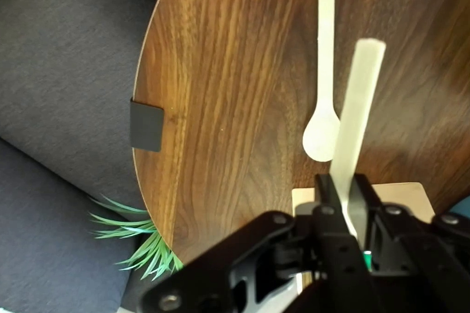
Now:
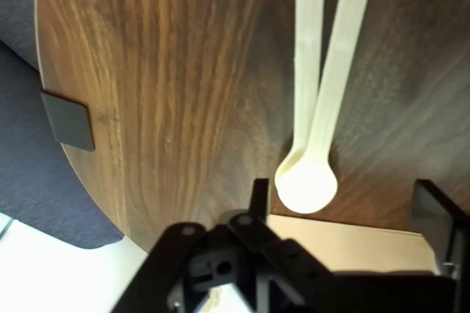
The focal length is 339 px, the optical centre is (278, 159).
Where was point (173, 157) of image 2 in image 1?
[223, 145]
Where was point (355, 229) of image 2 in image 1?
hidden
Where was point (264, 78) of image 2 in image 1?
[294, 64]
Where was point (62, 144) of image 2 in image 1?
[133, 149]
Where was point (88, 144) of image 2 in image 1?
[156, 145]
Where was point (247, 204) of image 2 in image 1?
[278, 181]
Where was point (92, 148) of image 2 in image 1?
[158, 149]
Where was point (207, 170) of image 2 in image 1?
[248, 152]
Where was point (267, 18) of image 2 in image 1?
[297, 22]
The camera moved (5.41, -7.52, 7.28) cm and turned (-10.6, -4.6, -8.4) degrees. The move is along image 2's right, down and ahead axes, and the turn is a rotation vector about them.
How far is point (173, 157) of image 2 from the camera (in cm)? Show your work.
In image 1: (223, 145)
Lens distortion: small
Without the rotation = (223, 145) rotated by (10.6, 4.6, 8.4) degrees = (257, 75)
Disparity in x = 257 − 173 = 84 px
Pixels from centre = 257 − 278 = -21 px
Depth = (focal length × move right − pixels from centre × move ahead) / disparity = (339 × 5.41 − (-21) × 7.28) / 84 = (1833.99 − (-152.88)) / 84 = 1986.87 / 84 = 23.7 cm
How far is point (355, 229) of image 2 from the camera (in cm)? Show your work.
In image 1: hidden, so can't triangulate
Depth by eye ≈ 26.5 cm
